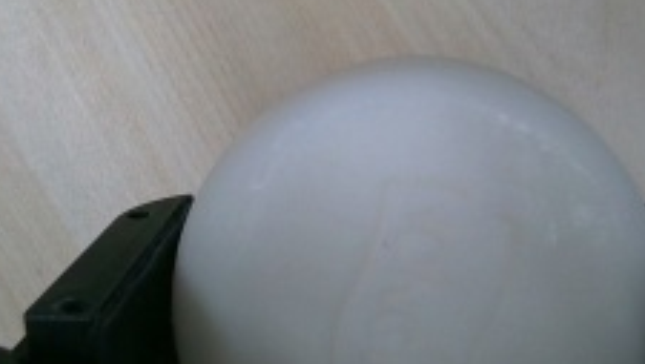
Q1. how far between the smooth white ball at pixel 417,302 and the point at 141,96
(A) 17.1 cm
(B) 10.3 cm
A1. B

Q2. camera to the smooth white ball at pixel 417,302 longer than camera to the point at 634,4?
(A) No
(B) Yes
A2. A

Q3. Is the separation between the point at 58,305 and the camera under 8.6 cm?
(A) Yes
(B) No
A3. A

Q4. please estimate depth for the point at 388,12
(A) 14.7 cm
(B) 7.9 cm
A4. A

